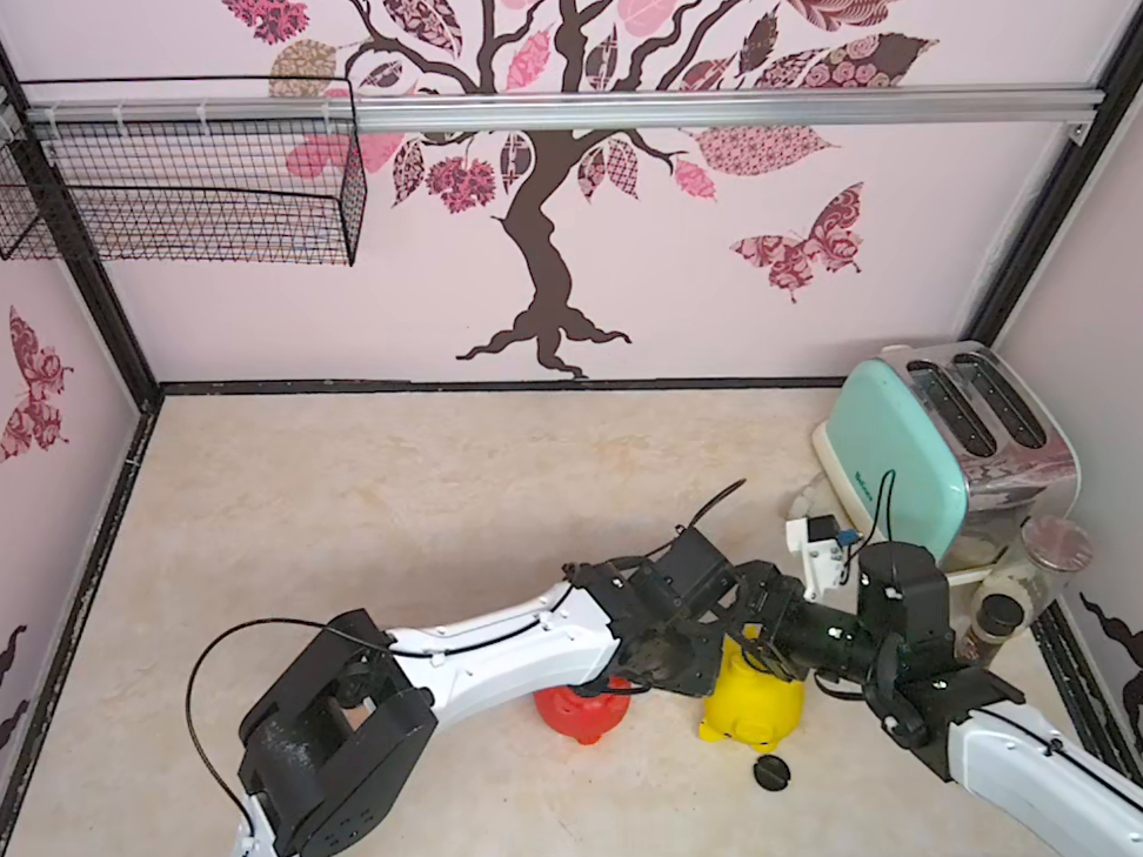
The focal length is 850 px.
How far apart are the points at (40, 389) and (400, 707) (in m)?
0.760
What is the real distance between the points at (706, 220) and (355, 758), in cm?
83.8
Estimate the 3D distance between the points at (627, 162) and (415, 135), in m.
0.255
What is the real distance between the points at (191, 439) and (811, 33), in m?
0.924
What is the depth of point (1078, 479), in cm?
91.8
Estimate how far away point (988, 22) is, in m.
0.929
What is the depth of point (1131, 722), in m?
0.946
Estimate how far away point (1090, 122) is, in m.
0.953
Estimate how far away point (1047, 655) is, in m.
0.980
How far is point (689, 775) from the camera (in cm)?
87.7
